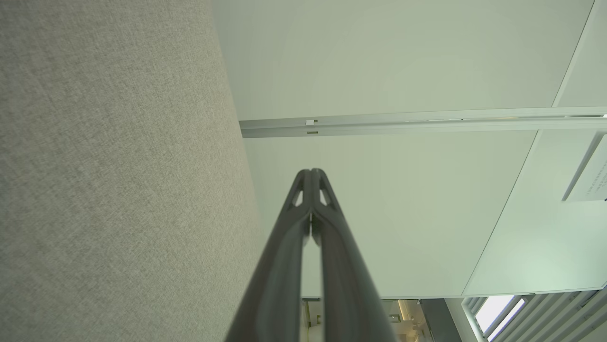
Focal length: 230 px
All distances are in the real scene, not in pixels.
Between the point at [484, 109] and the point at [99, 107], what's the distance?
About 85.4 centimeters.
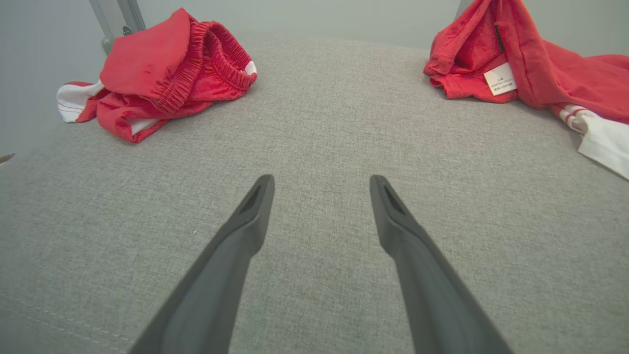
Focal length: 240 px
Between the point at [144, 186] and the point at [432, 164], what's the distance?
About 22.8 centimeters.
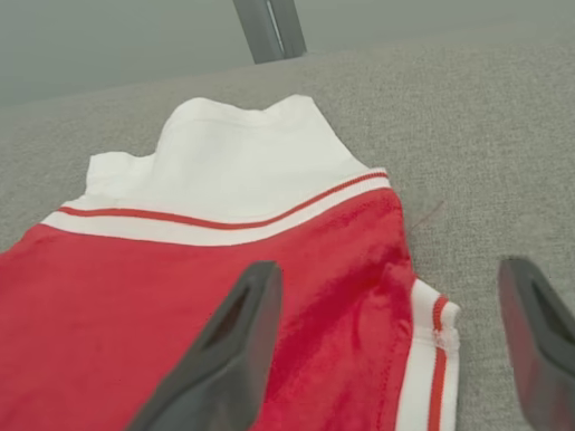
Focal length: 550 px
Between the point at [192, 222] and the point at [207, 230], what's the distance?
About 0.9 centimeters.
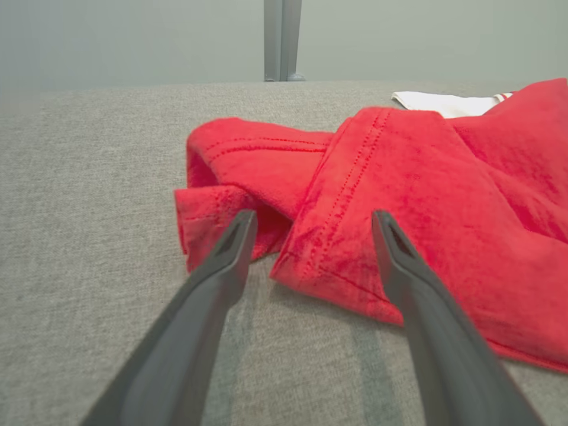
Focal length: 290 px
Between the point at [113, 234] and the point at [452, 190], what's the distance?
About 16.2 centimeters.
